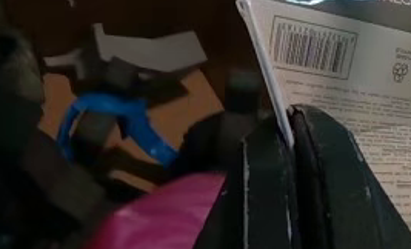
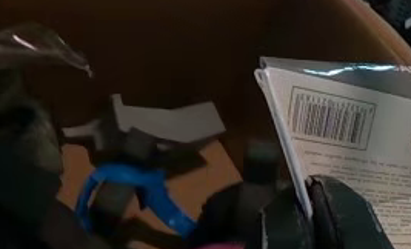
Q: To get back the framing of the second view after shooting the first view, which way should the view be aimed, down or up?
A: up
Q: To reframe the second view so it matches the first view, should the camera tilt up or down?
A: down
